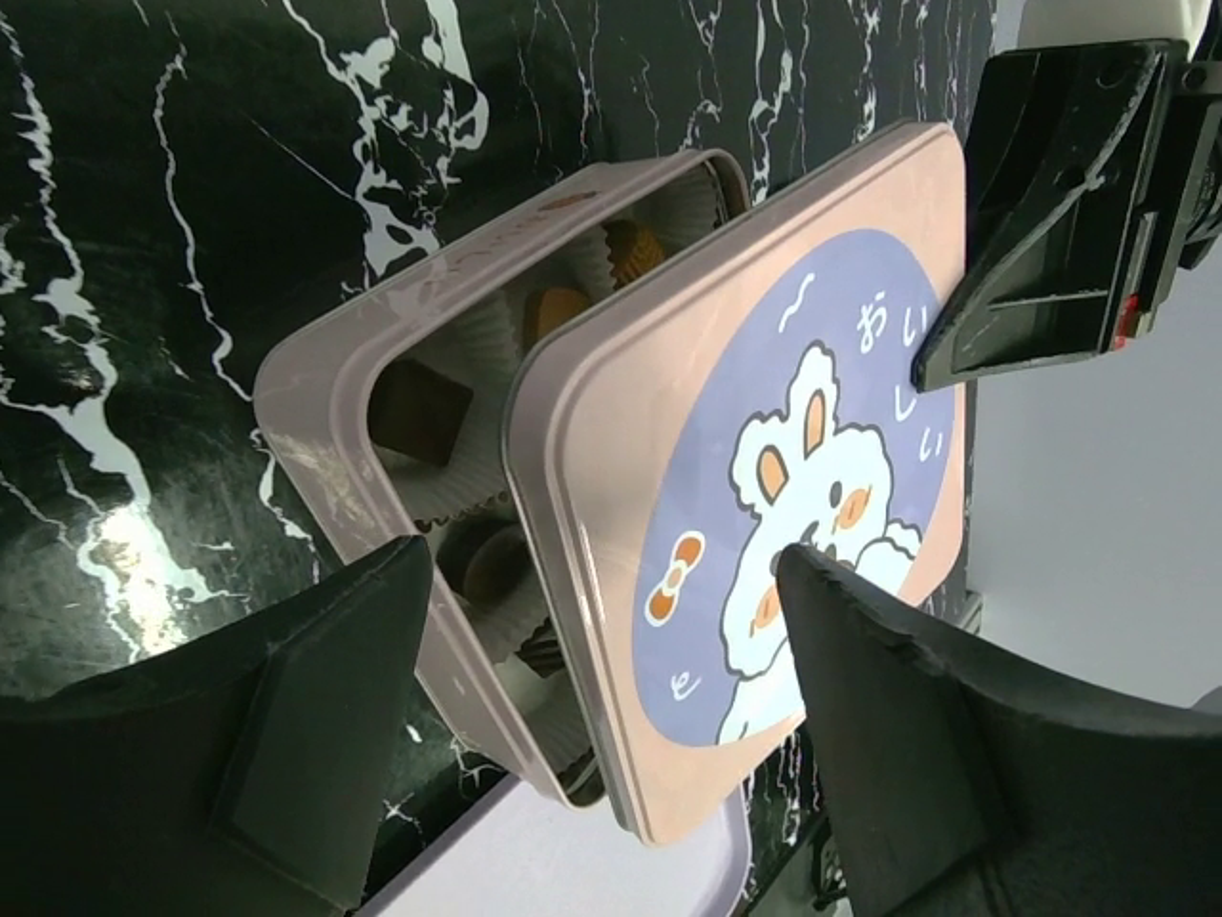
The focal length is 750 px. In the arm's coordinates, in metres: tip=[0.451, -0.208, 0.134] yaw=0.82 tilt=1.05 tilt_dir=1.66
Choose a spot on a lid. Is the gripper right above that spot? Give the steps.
Lid: pixel (722, 415)
Going straight down, the gripper lands at: (576, 554)
Error right in the image ≈ 0.043 m
Error up in the image ≈ 0.027 m
Image right, in the arm's axes = (cos(yaw), sin(yaw)) = (cos(0.82), sin(0.82)) = (0.682, 0.731)
Image up, in the arm's axes = (-sin(yaw), cos(yaw)) = (-0.731, 0.682)
Move = error right × image right + error up × image up = 0.043 × (0.682, 0.731) + 0.027 × (-0.731, 0.682) = (0.010, 0.050) m
New position = tip + move = (0.451, -0.208) + (0.010, 0.050) = (0.461, -0.158) m
Distance to move = √(0.010² + 0.050²) = 0.051 m
Lined up (within 0.02 m)? 0.051 ≥ 0.02, so no
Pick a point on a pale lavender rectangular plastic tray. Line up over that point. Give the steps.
Pale lavender rectangular plastic tray: pixel (524, 854)
Going straight down, the gripper lands at: (576, 554)
Error right in the image ≈ 0.087 m (as if seen from straight overhead; perspective puts the point's pixel left of the landing spot)
Error up in the image ≈ -0.176 m
Image right, in the arm's axes = (cos(yaw), sin(yaw)) = (cos(0.82), sin(0.82)) = (0.682, 0.731)
Image up, in the arm's axes = (-sin(yaw), cos(yaw)) = (-0.731, 0.682)
Move = error right × image right + error up × image up = 0.087 × (0.682, 0.731) + (-0.176) × (-0.731, 0.682) = (0.188, -0.056) m
New position = tip + move = (0.451, -0.208) + (0.188, -0.056) = (0.639, -0.264) m
Distance to move = √(0.188² + (-0.056)²) = 0.196 m
Lined up before moving (within 0.02 m)? 0.196 ≥ 0.02, so no
